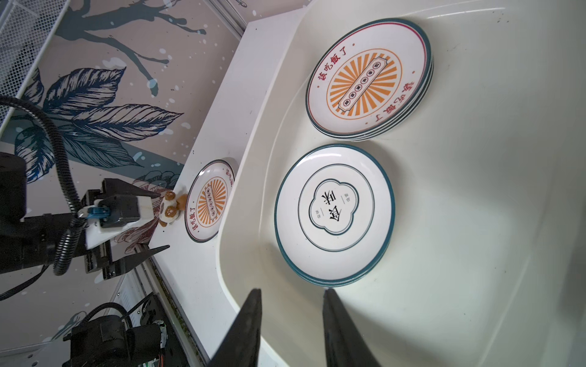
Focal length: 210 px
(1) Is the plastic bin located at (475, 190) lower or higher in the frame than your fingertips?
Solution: Higher
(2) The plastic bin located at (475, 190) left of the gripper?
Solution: No
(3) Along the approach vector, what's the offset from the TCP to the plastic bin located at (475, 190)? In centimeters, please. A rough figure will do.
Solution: 13
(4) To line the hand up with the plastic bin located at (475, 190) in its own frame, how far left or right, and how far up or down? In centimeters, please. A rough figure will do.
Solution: 20 right, 2 down
